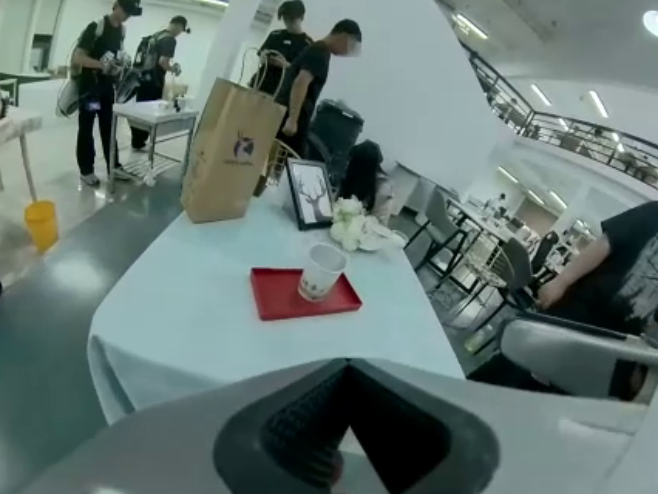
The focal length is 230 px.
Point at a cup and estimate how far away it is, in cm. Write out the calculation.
Pixel: (320, 272)
Edge pixels: (314, 299), (332, 244)
Size in the image = √((332 − 314)² + (299 − 244)²) = 58 px
Real size ≈ 10.0 cm
Depth = focal length × real size / size in the image = 230 × 10.0 / 58 = 39.7 cm
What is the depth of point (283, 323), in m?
0.343
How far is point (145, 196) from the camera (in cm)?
137.2
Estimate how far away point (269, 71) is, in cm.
176.2
